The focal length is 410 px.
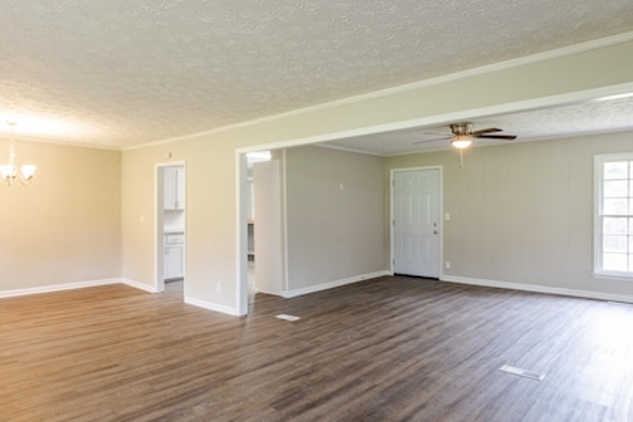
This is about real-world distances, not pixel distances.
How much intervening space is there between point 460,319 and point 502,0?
4.06 meters

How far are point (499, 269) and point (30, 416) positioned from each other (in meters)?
7.36

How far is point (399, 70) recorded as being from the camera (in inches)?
136

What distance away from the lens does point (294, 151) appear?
6786 millimetres

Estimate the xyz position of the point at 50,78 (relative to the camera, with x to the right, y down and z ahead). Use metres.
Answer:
(-2.27, -1.13, 3.28)

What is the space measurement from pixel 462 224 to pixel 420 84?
498cm

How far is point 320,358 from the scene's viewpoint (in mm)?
3956

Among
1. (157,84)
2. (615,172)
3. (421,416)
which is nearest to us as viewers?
(421,416)

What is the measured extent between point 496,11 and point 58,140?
6.54 m

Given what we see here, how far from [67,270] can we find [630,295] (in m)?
8.97

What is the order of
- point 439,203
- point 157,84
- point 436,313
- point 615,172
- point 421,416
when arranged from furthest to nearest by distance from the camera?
point 439,203
point 615,172
point 436,313
point 157,84
point 421,416

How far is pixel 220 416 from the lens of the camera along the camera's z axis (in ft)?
9.08

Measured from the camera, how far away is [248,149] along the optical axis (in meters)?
5.26

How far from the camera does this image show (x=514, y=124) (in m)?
6.11

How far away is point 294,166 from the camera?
679cm

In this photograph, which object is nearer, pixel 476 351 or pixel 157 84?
pixel 157 84

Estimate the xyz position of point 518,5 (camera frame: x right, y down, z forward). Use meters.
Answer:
(1.10, -1.14, 2.48)

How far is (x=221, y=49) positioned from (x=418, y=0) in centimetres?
133

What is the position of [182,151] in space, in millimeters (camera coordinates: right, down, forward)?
(-2115, -932, 6245)

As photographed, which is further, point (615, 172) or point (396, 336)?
point (615, 172)

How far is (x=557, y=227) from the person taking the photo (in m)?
7.24

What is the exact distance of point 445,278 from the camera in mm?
8324

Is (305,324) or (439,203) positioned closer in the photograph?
(305,324)
